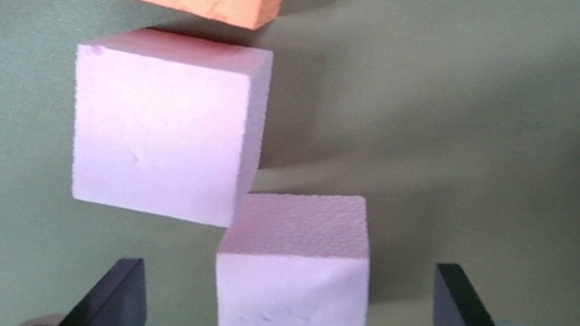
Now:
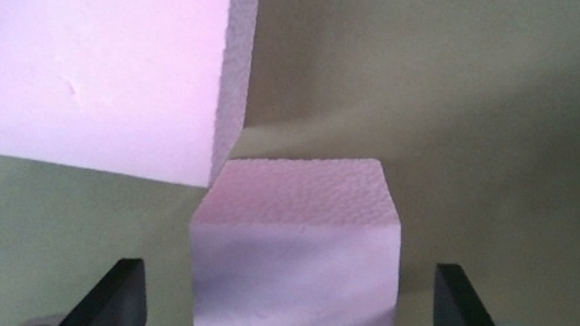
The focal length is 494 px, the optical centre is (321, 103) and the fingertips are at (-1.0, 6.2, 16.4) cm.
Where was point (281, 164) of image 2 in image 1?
[286, 199]
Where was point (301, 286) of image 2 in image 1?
[297, 300]
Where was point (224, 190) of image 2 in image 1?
[242, 223]
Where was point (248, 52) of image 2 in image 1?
[262, 117]
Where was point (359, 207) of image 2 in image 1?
[342, 241]
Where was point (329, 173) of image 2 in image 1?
[323, 209]
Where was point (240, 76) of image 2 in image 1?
[255, 140]
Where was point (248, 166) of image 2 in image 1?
[261, 201]
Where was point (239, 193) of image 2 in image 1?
[253, 226]
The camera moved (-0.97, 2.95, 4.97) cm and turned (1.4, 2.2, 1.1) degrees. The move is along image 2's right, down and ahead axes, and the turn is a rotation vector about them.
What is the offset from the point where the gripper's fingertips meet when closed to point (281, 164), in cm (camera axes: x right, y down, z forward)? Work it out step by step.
Match in image 1: (286, 199)
Lens distortion: small
Without the rotation = (286, 199) rotated by (-1.4, -2.2, -1.1) degrees = (269, 213)
Parallax in y = 213 - 164 = 49 px
Pixels from centre = 213 - 103 = 110 px
Depth = (focal length * move down - pixels from centre * move ahead) / parallax = (494 * 2.95 - 110 * 4.97) / 49 = (1457.3 - 546.7) / 49 = 910.6 / 49 = 18.6 cm
Right of the camera = (x - centre x) * depth / focal length = (281 - 321) * 18.6 / 494 = -1.5 cm
Down from the camera = (y - centre y) * depth / focal length = (164 - 103) * 18.6 / 494 = 2.3 cm
Offset = (right, down, depth) - fingertips = (-1.5, 2.3, 18.6) - (-1.0, 6.2, 16.4) = (-0.5, -3.9, 2.2) cm
Between the fingers? no
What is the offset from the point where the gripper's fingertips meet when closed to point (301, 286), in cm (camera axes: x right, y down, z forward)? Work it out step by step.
Match in image 1: (297, 300)
Lens distortion: small
Without the rotation = (297, 300) rotated by (-1.4, -2.2, -1.1) degrees = (282, 315)
Parallax in y = 315 - 286 = 29 px
Pixels from centre = 315 - 103 = 212 px
Depth = (focal length * move down - pixels from centre * move ahead) / parallax = (494 * 2.95 - 212 * 4.97) / 29 = (1457.3 - 1053.64) / 29 = 403.66 / 29 = 13.9 cm
Right of the camera = (x - centre x) * depth / focal length = (301 - 321) * 13.9 / 494 = -0.6 cm
Down from the camera = (y - centre y) * depth / focal length = (286 - 103) * 13.9 / 494 = 5.1 cm
Offset = (right, down, depth) - fingertips = (-0.6, 5.1, 13.9) - (-1.0, 6.2, 16.4) = (0.4, -1.1, -2.5) cm
Between the fingers? maybe
